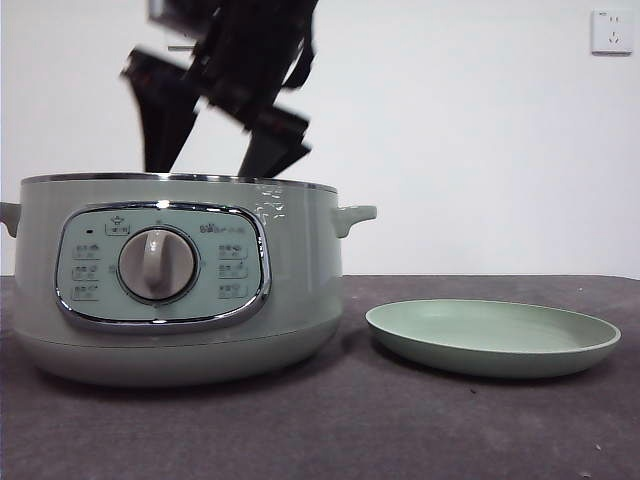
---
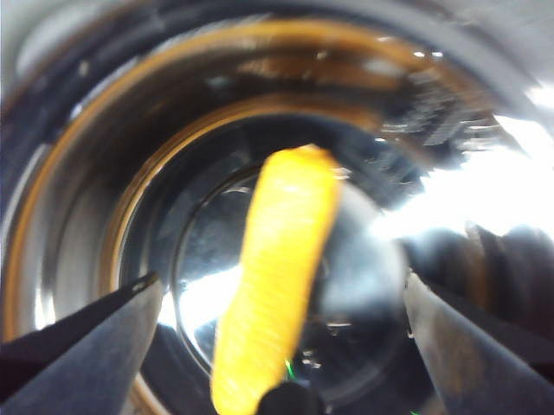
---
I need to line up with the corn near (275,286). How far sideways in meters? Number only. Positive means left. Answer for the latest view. 0.003
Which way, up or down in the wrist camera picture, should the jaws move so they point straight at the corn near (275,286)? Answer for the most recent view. down
